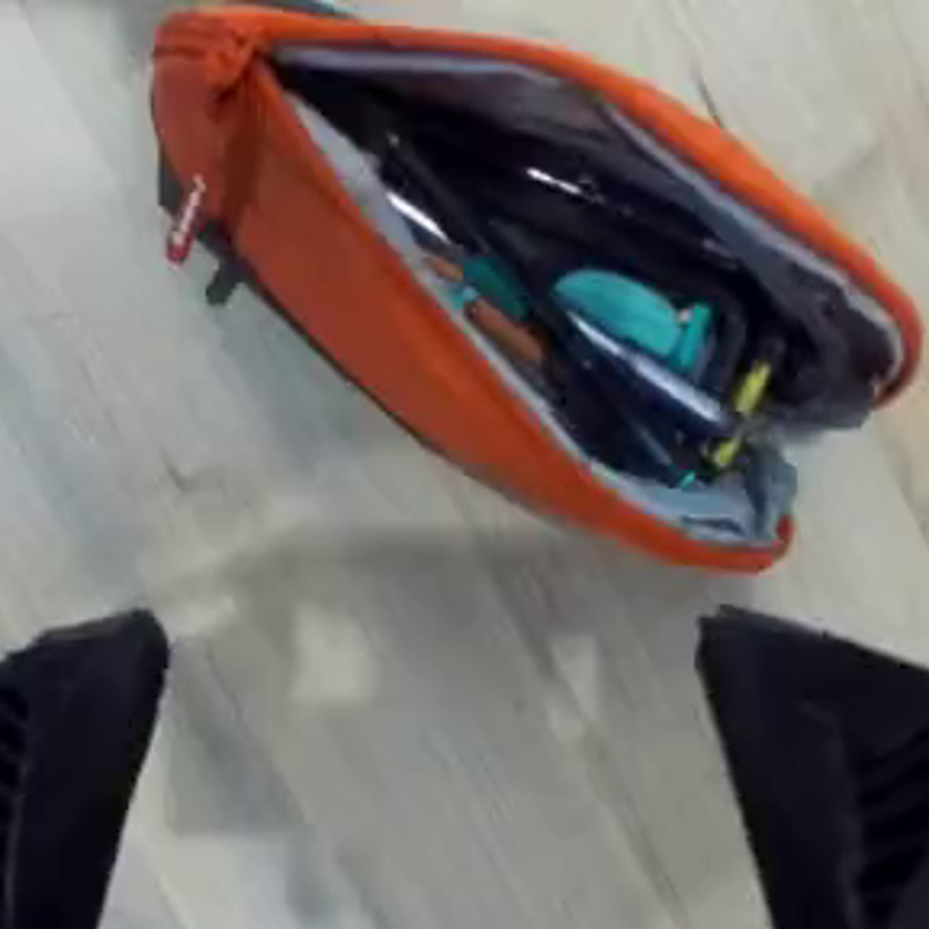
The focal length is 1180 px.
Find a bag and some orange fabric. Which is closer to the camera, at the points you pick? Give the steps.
Bag: at (515, 236), depth ≈ 35.4 cm
Orange fabric: at (242, 159), depth ≈ 31.1 cm
Compare the depths: 31.1 < 35.4
Answer: orange fabric
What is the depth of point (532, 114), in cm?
31.3
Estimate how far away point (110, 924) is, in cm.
39.3
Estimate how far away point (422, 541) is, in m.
0.390
